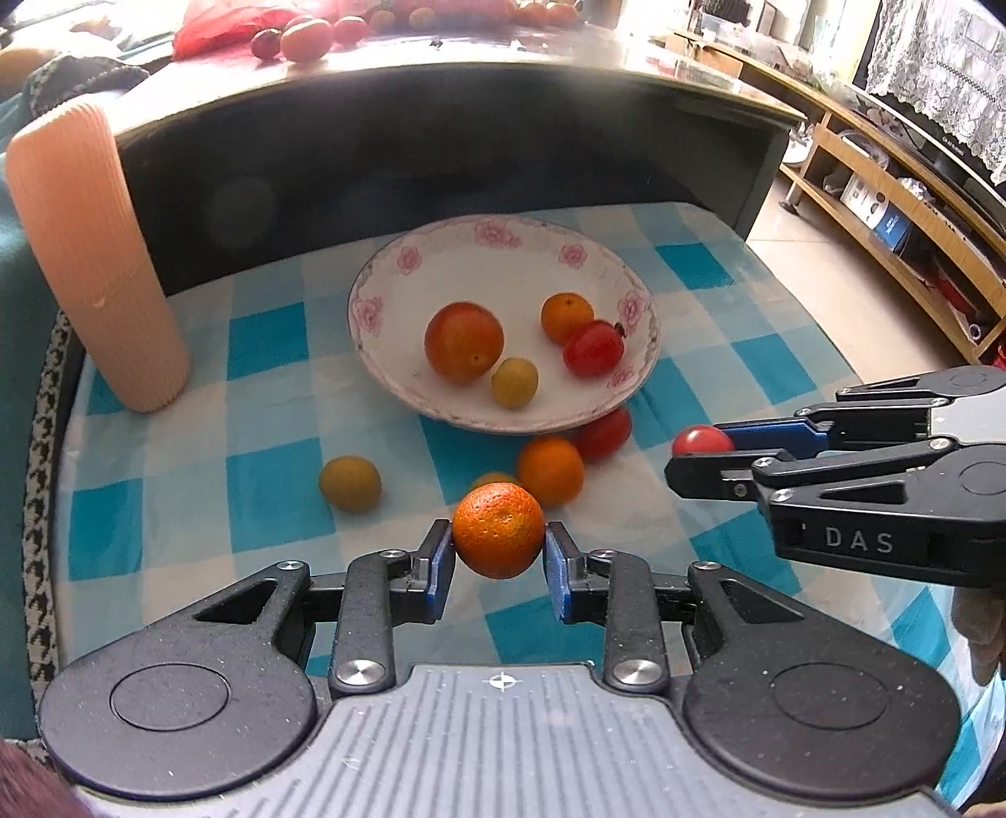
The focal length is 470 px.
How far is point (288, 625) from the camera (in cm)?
7.6
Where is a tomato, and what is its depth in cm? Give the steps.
Location: (595, 347)
Edges: (580, 328), (610, 370)
Span in the image = sqrt((610 - 580)**2 + (370 - 328)**2) = 52 px
True span ~ 2.9 cm
Depth = focal length * true span / span in the image = 470 * 2.9 / 52 = 26.2 cm
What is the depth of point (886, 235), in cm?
87.3
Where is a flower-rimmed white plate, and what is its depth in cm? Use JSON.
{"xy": [497, 262], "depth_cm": 31.8}
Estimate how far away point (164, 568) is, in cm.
18.6
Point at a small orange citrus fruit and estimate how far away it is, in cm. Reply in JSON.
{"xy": [567, 311], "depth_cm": 27.0}
